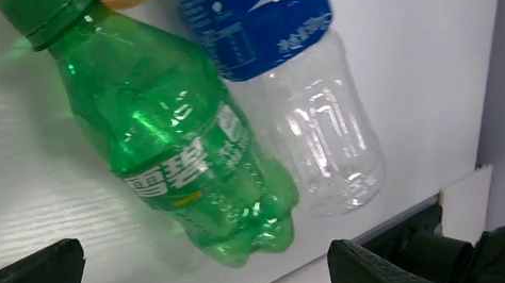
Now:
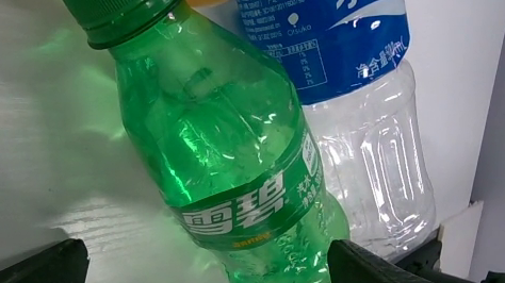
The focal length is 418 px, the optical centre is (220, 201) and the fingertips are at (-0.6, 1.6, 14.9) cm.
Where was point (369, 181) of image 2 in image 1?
[308, 144]
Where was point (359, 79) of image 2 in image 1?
[282, 53]
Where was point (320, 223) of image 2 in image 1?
[255, 183]
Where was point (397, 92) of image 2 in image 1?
[323, 61]
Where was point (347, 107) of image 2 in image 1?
[277, 80]
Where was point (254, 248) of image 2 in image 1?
[192, 206]
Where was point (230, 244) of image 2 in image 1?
[171, 203]
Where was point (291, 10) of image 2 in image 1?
out of view
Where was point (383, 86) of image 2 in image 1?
[307, 58]
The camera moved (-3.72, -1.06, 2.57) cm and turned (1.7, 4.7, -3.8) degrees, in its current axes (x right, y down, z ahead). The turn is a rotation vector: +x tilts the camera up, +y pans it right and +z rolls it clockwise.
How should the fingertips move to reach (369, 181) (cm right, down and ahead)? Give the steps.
In image 1: (308, 144)
Lens distortion: small
With the camera's turn undone = (308, 144) rotated by (-1.7, -4.7, 3.8) degrees = (276, 162)
Disparity in x = 276 − 369 = -93 px
Pixels from centre = 276 − 220 = 56 px
Depth = (focal length × move right − pixels from centre × move ahead) ÷ disparity = (418 × (-3.72) − 56 × 2.57) ÷ (-93) = (-1554.96 − 143.92) ÷ (-93) = -1698.88 ÷ (-93) = 18.3 cm
Right of the camera = (x − centre x) × depth ÷ focal length = (369 − 220) × 18.3 ÷ 418 = 6.5 cm
Down from the camera = (y − centre y) × depth ÷ focal length = (181 − 201) × 18.3 ÷ 418 = -0.9 cm
From the fingertips = (right, down, depth) − fingertips = (6.5, -0.9, 18.3) − (-0.6, 1.6, 14.9) = (7.1, -2.5, 3.4) cm
Between the fingers? no
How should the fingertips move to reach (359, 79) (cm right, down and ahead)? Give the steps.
In image 1: (282, 53)
Lens distortion: small
With the camera's turn undone = (282, 53) rotated by (-1.7, -4.7, 3.8) degrees = (256, 71)
Disparity in x = 256 − 359 = -103 px
Pixels from centre = 256 − 220 = 36 px
Depth = (focal length × move right − pixels from centre × move ahead) ÷ disparity = (418 × (-3.72) − 36 × 2.57) ÷ (-103) = (-1554.96 − 92.52) ÷ (-103) = -1647.48 ÷ (-103) = 16.0 cm
Right of the camera = (x − centre x) × depth ÷ focal length = (359 − 220) × 16.0 ÷ 418 = 5.3 cm
Down from the camera = (y − centre y) × depth ÷ focal length = (79 − 201) × 16.0 ÷ 418 = -4.7 cm
From the fingertips = (right, down, depth) − fingertips = (5.3, -4.7, 16.0) − (-0.6, 1.6, 14.9) = (5.9, -6.3, 1.1) cm
Between the fingers? no
